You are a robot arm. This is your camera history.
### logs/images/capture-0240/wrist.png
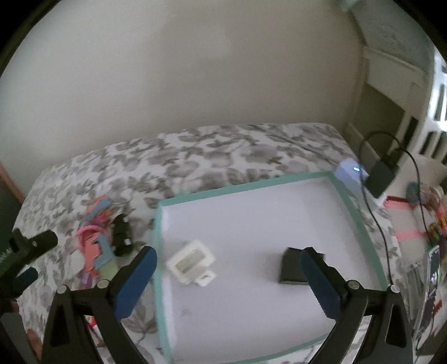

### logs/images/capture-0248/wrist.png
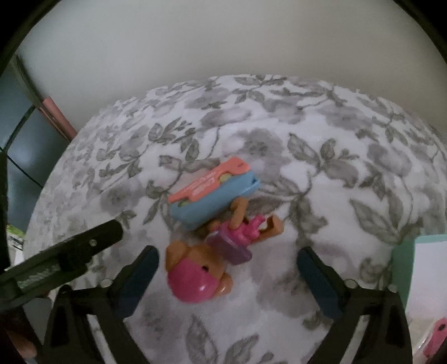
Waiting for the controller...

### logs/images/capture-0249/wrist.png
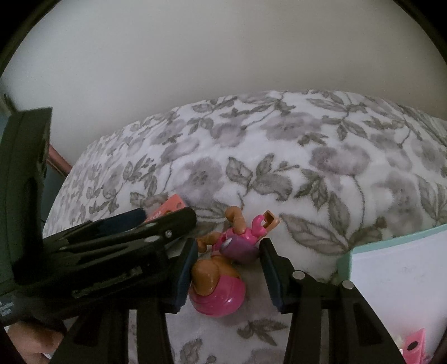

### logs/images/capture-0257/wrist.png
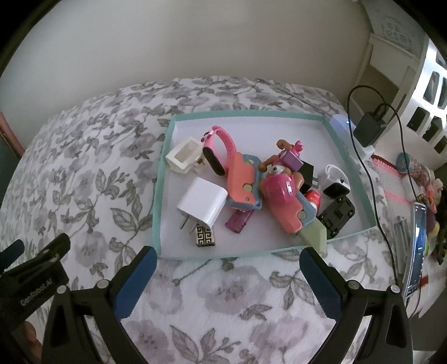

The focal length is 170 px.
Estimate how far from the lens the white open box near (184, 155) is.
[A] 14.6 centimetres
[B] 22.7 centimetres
B
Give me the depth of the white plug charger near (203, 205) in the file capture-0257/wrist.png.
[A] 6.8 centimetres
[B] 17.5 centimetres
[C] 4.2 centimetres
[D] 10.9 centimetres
B
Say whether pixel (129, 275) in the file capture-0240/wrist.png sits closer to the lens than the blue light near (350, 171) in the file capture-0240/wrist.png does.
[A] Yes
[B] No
A
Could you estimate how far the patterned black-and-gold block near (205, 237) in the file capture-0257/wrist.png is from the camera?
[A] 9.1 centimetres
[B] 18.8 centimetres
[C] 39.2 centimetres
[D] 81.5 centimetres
B
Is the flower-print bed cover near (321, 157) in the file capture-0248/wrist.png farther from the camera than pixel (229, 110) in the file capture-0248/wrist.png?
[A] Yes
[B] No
B
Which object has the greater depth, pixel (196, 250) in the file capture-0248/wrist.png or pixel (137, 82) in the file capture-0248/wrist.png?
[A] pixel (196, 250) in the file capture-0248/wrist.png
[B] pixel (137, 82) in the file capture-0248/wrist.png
B
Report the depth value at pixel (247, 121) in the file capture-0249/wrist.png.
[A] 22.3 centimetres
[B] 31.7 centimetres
A
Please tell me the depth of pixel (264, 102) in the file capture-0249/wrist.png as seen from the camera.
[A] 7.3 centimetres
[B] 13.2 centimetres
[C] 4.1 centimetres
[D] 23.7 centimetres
D
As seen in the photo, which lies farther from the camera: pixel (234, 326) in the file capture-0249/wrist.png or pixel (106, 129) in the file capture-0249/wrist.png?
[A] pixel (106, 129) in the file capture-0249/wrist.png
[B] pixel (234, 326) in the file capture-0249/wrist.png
A
